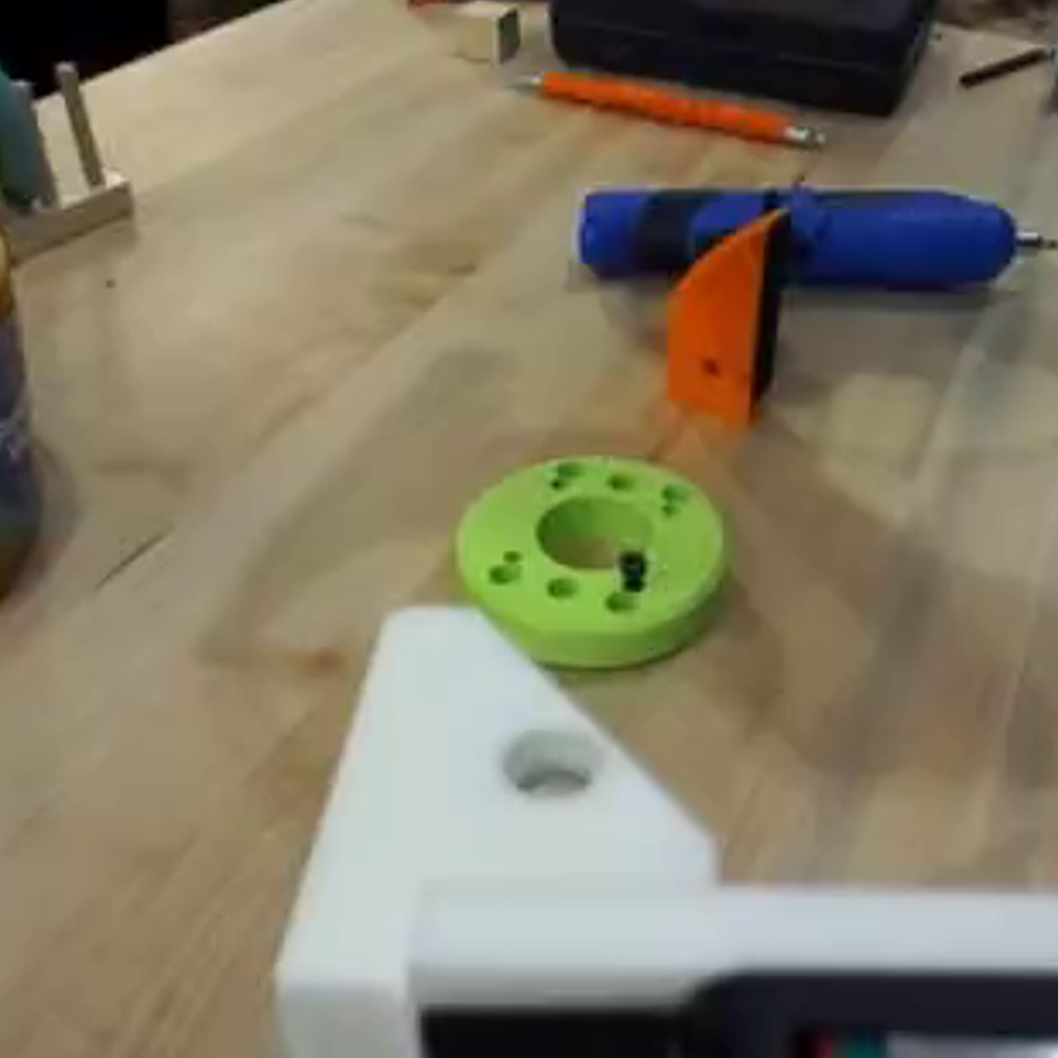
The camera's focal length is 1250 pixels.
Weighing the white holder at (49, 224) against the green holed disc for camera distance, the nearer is the green holed disc.
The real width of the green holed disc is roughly 0.084 m.
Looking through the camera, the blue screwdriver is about 0.569 m away.
